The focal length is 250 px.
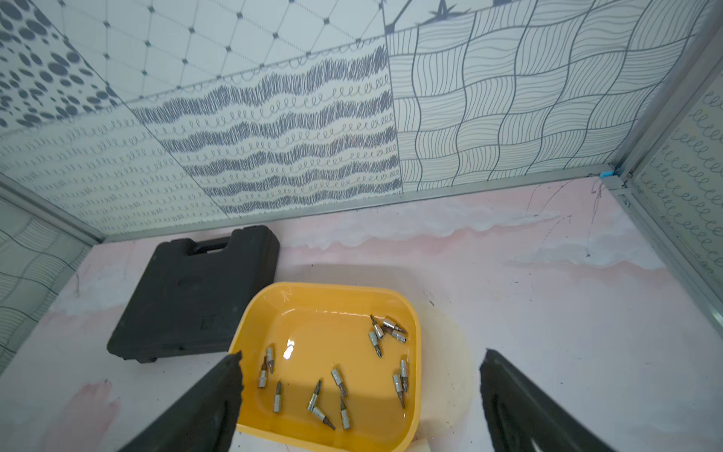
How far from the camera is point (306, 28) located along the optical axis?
0.32 meters

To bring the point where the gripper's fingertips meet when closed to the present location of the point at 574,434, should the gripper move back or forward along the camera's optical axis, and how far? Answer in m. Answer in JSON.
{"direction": "back", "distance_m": 0.036}

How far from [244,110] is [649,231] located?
25.32 inches

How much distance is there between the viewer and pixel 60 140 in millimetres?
448

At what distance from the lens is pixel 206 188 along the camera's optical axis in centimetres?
53.1

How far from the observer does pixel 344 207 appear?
0.53 metres

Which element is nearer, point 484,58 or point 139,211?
point 484,58

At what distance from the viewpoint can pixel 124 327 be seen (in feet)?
1.28

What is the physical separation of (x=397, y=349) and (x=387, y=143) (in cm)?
30.4

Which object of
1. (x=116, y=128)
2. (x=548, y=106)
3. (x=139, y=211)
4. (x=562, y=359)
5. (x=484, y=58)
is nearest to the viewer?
(x=562, y=359)

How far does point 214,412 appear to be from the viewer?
0.262ft

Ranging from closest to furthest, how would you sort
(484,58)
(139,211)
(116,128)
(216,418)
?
(216,418) < (484,58) < (116,128) < (139,211)

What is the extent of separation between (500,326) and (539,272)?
10.0cm

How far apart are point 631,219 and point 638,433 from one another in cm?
27.1

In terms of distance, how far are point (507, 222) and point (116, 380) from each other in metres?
0.69

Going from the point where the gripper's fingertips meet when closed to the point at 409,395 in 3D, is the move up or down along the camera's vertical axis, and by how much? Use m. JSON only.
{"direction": "down", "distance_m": 0.147}

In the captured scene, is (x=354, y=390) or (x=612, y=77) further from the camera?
(x=612, y=77)

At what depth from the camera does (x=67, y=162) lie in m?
0.48

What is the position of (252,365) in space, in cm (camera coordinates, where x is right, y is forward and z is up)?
(-15.0, 35.7, -19.0)

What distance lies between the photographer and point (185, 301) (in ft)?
1.29

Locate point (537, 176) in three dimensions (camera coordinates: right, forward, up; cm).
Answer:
(33.5, 47.2, 7.6)

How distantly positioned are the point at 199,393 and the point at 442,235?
408mm

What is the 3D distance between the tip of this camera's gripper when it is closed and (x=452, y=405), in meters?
0.28

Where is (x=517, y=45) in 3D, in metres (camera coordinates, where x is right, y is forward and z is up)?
(0.205, 0.326, 0.211)

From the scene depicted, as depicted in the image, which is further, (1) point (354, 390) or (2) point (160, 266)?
(2) point (160, 266)

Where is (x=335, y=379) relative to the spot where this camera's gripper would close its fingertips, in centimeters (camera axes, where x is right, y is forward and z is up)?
(-3.1, 23.9, -14.5)

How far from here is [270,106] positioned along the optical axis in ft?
1.28
